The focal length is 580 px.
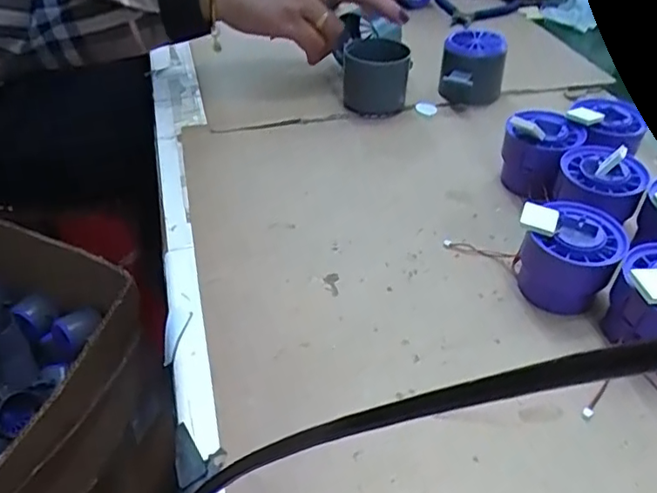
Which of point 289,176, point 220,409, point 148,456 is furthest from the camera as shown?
point 148,456

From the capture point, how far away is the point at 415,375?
0.325 meters

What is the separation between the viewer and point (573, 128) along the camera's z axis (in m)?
0.437

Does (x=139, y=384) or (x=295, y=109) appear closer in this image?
(x=295, y=109)

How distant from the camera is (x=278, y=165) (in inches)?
18.82

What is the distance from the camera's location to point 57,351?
0.806 metres

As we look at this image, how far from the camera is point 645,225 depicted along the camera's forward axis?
389 millimetres

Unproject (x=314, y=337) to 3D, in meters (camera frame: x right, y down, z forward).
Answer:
(-0.009, 0.054, 0.346)

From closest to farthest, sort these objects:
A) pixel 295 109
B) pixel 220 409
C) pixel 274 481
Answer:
pixel 274 481 → pixel 220 409 → pixel 295 109

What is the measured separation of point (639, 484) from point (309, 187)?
290mm

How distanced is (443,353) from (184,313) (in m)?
0.156

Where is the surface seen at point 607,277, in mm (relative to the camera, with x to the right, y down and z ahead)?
(165, 18, 344)

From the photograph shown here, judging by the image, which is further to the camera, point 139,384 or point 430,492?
point 139,384

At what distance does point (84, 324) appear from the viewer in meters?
0.797

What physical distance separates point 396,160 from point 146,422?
0.570m

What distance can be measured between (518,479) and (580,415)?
0.053 metres

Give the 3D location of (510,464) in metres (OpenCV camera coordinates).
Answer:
(0.090, 0.108, 0.289)

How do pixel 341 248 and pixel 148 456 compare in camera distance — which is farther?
pixel 148 456

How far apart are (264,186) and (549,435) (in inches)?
10.56

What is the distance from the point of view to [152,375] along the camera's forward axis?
0.771 m

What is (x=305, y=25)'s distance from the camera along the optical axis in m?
0.547

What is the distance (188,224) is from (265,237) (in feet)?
0.192

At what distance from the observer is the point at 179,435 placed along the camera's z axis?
0.293 m
